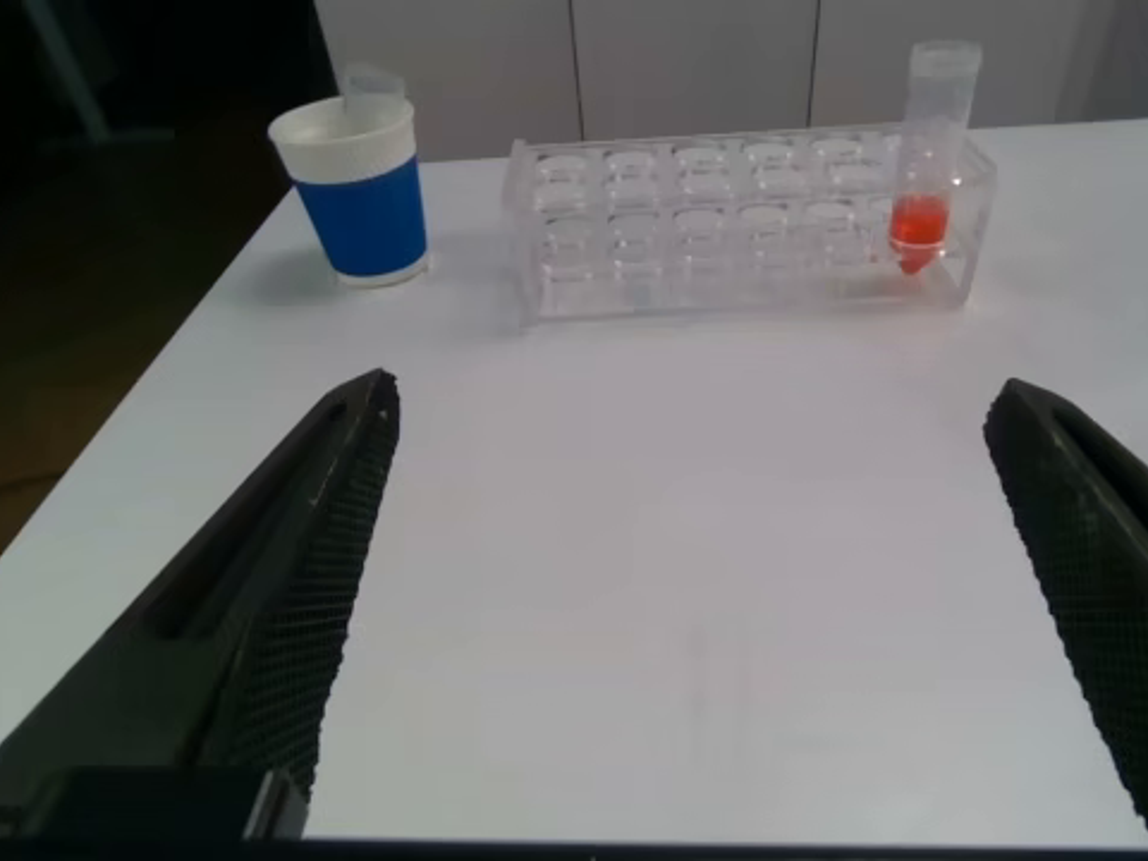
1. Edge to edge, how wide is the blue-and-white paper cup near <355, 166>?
To fit around the blue-and-white paper cup near <355, 166>, the fingers should spread 2.5 in.
